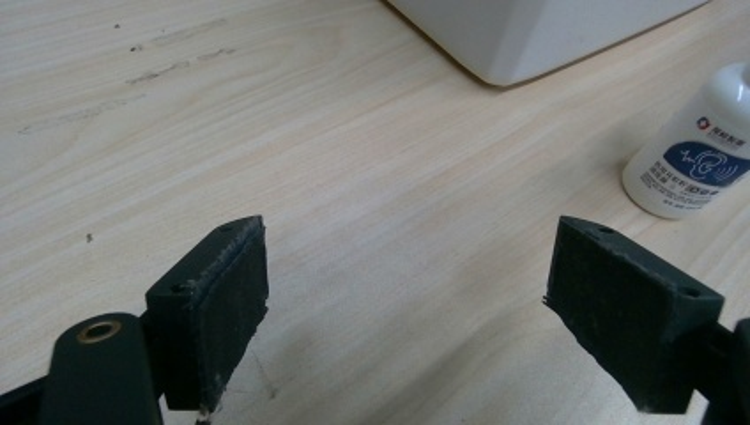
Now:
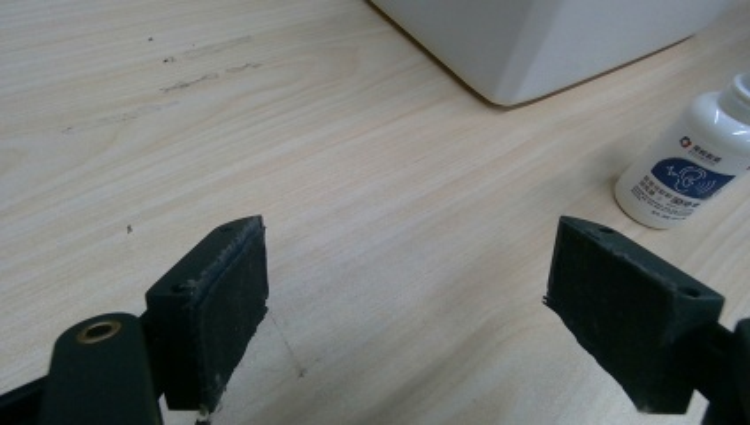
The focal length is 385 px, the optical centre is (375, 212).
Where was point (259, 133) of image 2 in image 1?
[232, 126]
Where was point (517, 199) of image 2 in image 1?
[514, 190]
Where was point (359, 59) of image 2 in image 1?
[343, 39]
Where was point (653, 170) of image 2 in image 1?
[666, 156]
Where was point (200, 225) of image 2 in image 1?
[166, 231]
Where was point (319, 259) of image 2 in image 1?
[295, 265]
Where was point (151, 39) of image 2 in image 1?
[117, 26]
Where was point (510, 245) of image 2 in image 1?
[505, 242]
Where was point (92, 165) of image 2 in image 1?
[51, 168]
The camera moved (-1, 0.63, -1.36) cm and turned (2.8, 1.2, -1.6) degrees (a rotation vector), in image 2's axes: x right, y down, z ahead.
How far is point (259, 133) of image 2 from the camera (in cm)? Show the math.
Match in image 1: (232, 126)
Lens distortion: small
Without the rotation = (232, 126) rotated by (-2.8, -1.2, 1.6) degrees = (226, 141)
Shift in x = 226 − 259 = -33 px
Pixels from centre = 226 − 375 = -149 px
Depth = (focal length × move right − pixels from centre × move ahead) / shift = (385 × (-1) − (-149) × (-1.36)) / (-33) = (-385 − 202.64) / (-33) = -587.64 / (-33) = 17.8 cm
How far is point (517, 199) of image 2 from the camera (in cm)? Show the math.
Match in image 1: (514, 190)
Lens distortion: small
Without the rotation = (514, 190) rotated by (-2.8, -1.2, 1.6) degrees = (505, 213)
Shift in y = 213 − 199 = 14 px
Pixels from centre = 213 − 212 = 1 px
Depth = (focal length × move down − pixels from centre × move ahead) / shift = (385 × 0.63 − 1 × (-1.36)) / 14 = (242.55 − (-1.36)) / 14 = 243.91 / 14 = 17.4 cm
